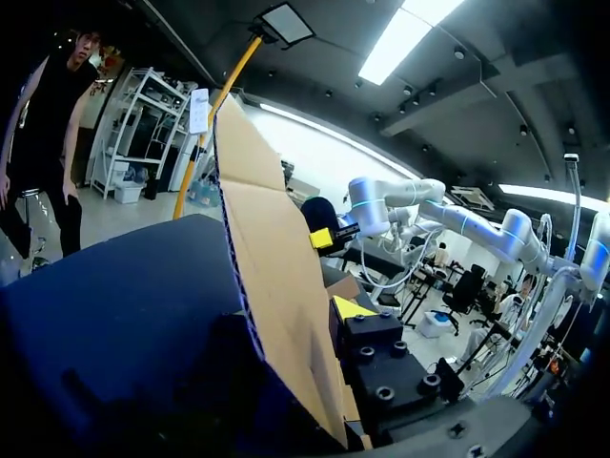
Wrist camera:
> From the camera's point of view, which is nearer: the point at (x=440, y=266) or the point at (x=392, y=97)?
point at (x=392, y=97)
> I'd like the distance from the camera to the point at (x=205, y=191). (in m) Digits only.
3.35
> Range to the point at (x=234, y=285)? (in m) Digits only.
0.38
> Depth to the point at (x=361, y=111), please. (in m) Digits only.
4.22
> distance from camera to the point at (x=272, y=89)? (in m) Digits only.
4.05
